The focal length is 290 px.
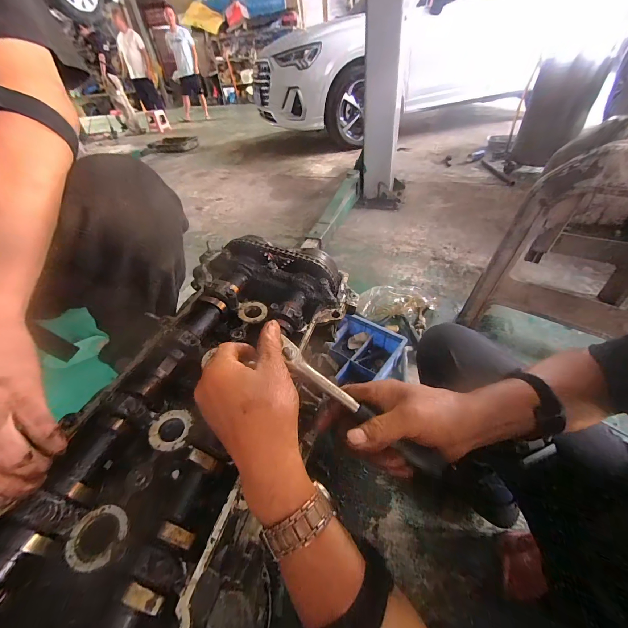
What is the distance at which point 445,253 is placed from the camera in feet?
4.733

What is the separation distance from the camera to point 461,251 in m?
1.446

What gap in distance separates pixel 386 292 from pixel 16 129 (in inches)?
41.32

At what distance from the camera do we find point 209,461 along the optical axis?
0.254 metres

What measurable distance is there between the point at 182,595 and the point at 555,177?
3.184 feet

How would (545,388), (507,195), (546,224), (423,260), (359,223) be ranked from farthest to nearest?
1. (507,195)
2. (359,223)
3. (423,260)
4. (546,224)
5. (545,388)

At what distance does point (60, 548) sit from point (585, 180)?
1.034 m

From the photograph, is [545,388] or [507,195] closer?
[545,388]

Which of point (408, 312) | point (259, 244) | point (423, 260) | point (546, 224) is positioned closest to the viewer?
point (259, 244)

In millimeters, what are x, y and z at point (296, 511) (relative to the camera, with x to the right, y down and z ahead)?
(-11, 128, 187)

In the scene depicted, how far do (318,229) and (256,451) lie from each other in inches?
54.21

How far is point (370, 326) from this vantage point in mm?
982

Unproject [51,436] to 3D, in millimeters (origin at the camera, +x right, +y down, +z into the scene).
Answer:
(-199, 92, 217)

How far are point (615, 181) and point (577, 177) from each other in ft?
0.215

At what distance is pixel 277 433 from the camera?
0.207 m

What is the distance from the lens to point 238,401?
0.213 meters

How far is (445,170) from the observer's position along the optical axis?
7.949 feet

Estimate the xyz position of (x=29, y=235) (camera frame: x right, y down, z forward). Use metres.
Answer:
(-0.246, -0.068, 0.249)

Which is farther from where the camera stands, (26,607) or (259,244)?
(259,244)

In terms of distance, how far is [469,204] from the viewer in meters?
1.877

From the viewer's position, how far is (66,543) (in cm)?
21.7

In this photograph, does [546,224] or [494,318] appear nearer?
[546,224]

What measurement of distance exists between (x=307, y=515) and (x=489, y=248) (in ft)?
5.182
